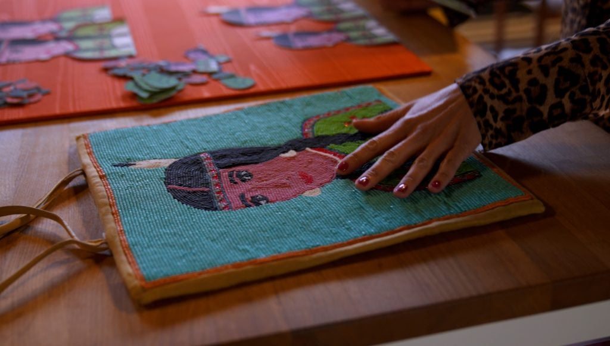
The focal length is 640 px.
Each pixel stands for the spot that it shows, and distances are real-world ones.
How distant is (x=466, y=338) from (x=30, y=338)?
0.45m

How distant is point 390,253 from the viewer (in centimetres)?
73

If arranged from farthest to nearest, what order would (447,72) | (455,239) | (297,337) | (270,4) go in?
1. (270,4)
2. (447,72)
3. (455,239)
4. (297,337)

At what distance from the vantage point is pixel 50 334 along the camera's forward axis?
625 millimetres

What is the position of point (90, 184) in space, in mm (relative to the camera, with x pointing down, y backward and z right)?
(16, -840, -281)

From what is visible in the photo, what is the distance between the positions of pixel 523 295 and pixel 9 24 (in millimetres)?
1333

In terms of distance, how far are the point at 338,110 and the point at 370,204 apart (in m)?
0.31

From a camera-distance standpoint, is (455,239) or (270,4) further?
(270,4)

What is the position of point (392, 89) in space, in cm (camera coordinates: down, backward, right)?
(-15, -118, 16)

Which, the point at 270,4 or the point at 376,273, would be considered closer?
the point at 376,273

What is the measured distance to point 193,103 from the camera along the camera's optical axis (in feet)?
3.72

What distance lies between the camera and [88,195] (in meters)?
0.86

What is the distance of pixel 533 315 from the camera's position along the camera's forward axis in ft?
2.29

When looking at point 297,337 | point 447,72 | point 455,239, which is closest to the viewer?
point 297,337

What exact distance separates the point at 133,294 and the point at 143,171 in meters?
0.26

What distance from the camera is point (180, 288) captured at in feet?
2.16

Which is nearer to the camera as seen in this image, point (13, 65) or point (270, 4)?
point (13, 65)

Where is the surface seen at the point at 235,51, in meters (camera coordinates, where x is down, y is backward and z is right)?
(-0.25, -1.34, -0.15)

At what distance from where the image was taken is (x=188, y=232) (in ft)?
2.43

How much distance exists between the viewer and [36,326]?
636 millimetres

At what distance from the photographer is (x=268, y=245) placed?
72cm

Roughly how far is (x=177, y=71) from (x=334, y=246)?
0.66 metres

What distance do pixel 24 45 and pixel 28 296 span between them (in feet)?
2.88
